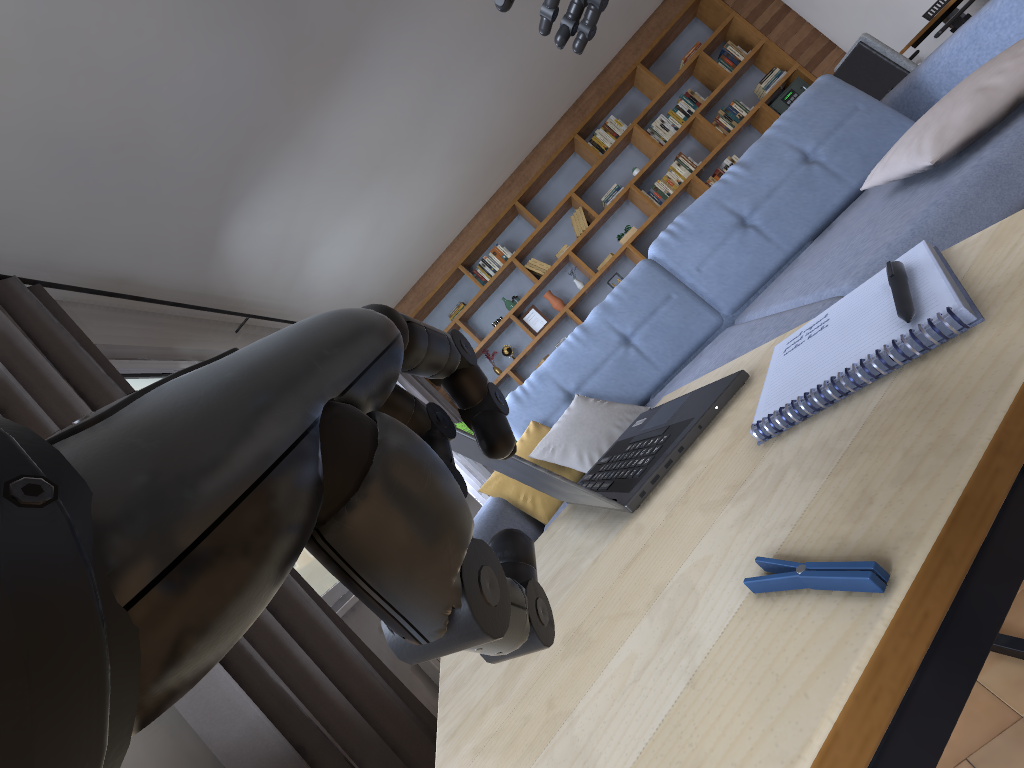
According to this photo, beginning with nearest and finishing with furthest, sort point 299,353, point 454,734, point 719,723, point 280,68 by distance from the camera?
point 299,353 < point 719,723 < point 454,734 < point 280,68

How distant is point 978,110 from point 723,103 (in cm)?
447.3

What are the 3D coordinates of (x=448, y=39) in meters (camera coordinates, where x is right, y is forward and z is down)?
(-0.388, 2.734, -2.103)

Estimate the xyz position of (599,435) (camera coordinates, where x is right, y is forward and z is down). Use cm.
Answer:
(31.9, 163.0, 18.7)

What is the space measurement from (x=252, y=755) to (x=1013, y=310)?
5.526 feet

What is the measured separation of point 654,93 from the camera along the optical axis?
463.3 cm

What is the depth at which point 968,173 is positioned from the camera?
987 millimetres

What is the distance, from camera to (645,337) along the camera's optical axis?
73.69 inches

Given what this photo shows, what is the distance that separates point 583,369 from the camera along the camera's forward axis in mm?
1937

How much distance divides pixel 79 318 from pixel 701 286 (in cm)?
285.1

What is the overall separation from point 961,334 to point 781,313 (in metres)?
1.149

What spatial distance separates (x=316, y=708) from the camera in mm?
1390

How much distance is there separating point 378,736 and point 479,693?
51.21 inches

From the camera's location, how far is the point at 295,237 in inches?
118.35

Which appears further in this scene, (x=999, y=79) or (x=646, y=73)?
(x=646, y=73)

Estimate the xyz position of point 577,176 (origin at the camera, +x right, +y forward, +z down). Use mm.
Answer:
(722, 4937, -2288)

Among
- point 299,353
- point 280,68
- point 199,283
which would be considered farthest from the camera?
point 199,283

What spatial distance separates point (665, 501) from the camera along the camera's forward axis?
1.491ft

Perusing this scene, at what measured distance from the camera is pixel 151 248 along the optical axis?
2282 mm

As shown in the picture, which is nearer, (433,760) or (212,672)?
(212,672)

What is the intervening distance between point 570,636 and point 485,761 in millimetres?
108

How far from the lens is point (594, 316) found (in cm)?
196.2

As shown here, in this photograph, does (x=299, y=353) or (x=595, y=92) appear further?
(x=595, y=92)
